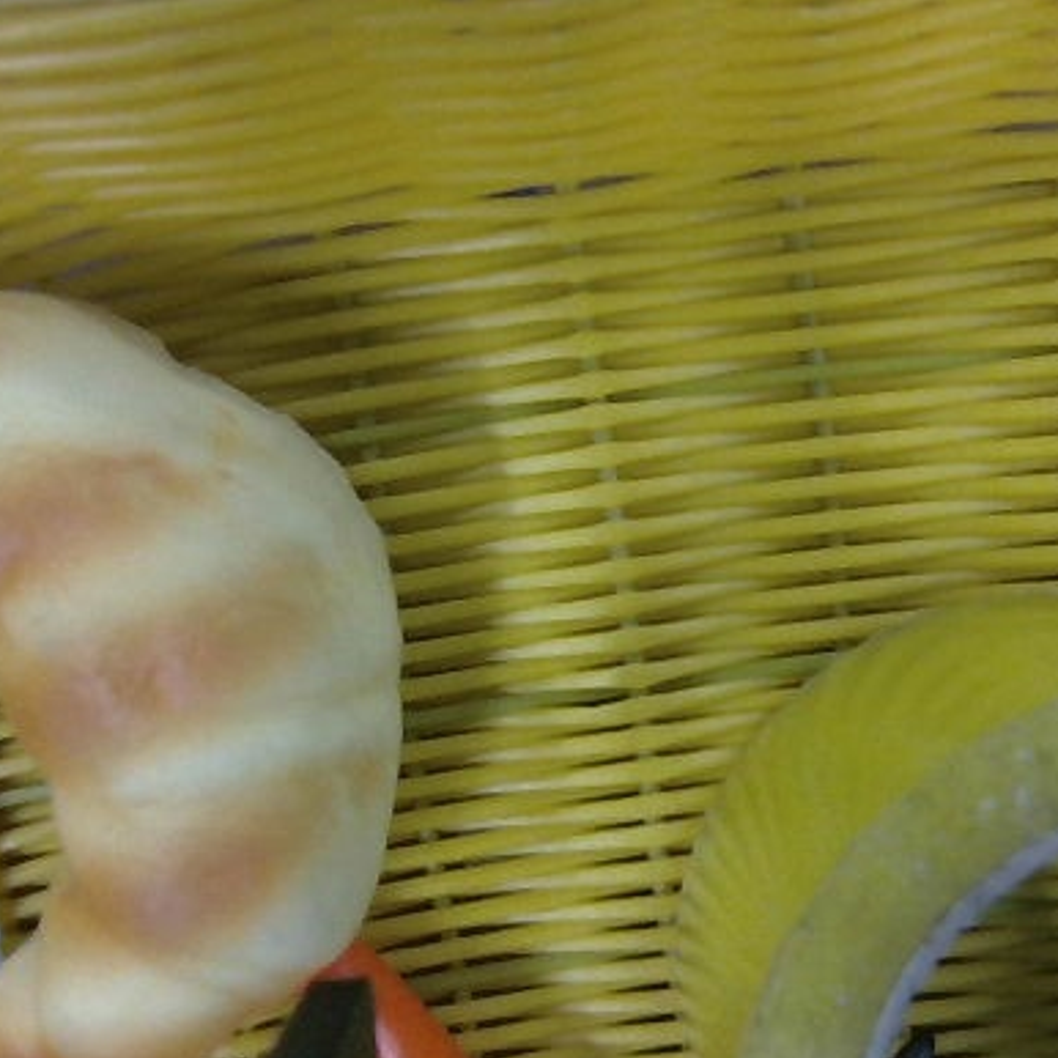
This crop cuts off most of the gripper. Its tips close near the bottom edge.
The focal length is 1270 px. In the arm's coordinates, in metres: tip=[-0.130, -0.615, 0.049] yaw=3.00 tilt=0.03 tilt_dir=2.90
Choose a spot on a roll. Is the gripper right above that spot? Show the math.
Roll: pixel (1007, 730)
Spot straight below the gripper: (739, 1008)
Gap right in the image ≈ 0.029 m
Gap up in the image ≈ 0.039 m
Image right, in the arm's axes = (cos(yaw), sin(yaw)) = (cos(3.00), sin(3.00)) = (-0.990, 0.141)
Image up, in the arm's axes = (-sin(yaw), cos(yaw)) = (-0.141, -0.990)
Move = gap right * image right + gap up * image up = 0.029 * (-0.990, 0.141) + 0.039 * (-0.141, -0.990) = (-0.034, -0.035) m
Target = tip + move = (-0.130, -0.615) + (-0.034, -0.035) = (-0.164, -0.650) m
Length of the move = sqrt((-0.034)^2 + (-0.035)^2) = 0.049 m
Lined up (within 0.02 m)? 0.049 >= 0.02, so no
